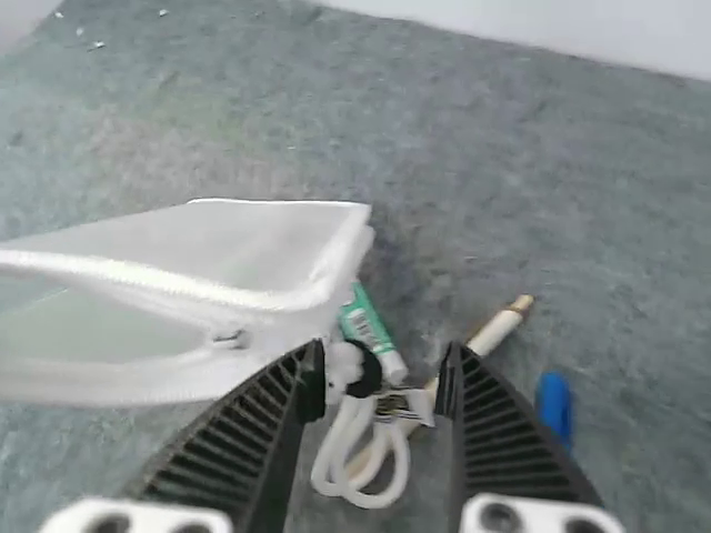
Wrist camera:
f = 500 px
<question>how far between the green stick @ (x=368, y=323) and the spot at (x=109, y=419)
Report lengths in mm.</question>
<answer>159 mm</answer>
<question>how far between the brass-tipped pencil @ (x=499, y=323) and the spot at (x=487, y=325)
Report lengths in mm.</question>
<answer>9 mm</answer>
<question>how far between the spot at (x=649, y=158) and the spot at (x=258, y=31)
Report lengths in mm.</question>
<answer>334 mm</answer>
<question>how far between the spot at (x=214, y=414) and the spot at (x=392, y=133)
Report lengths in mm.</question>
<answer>282 mm</answer>
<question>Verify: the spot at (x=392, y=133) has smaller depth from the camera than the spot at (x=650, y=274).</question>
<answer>no</answer>
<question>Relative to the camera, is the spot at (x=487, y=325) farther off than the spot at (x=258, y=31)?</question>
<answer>no</answer>
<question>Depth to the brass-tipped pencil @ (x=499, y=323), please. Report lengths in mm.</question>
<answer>263 mm</answer>
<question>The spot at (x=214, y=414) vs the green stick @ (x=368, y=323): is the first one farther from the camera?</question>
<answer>no</answer>
